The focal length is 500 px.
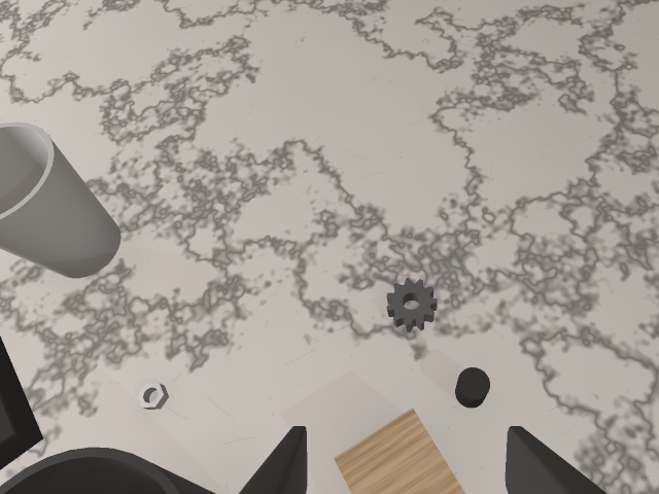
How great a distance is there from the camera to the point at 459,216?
1.015ft

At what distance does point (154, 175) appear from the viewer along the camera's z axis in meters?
0.37

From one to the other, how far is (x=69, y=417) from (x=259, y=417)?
0.11m

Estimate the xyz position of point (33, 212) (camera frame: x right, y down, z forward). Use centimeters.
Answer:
(-14.9, -1.8, 26.8)

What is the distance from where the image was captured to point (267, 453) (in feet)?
0.87

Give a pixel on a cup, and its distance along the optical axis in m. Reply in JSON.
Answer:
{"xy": [39, 221], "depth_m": 0.275}

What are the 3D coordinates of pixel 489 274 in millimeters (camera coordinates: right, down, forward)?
(94, 16, 289)

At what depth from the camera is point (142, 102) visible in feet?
1.32

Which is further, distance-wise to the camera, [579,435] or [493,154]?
[493,154]

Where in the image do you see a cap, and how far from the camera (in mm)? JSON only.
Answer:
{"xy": [472, 387], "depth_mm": 239}

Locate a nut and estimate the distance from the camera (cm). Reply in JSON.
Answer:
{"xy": [148, 391], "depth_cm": 28.8}

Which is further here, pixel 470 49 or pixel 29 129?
pixel 470 49

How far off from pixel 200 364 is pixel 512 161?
0.757 feet

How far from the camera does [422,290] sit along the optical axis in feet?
0.91

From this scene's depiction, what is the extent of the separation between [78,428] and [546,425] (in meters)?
0.25

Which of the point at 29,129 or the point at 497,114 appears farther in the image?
the point at 497,114

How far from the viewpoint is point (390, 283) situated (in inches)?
11.68

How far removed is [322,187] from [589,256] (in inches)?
6.73

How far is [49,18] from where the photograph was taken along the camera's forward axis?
47.1 centimetres

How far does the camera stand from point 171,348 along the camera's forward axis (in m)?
0.30

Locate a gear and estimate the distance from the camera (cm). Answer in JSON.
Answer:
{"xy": [411, 294], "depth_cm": 28.2}

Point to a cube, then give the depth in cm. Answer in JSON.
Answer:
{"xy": [397, 461], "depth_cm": 21.4}
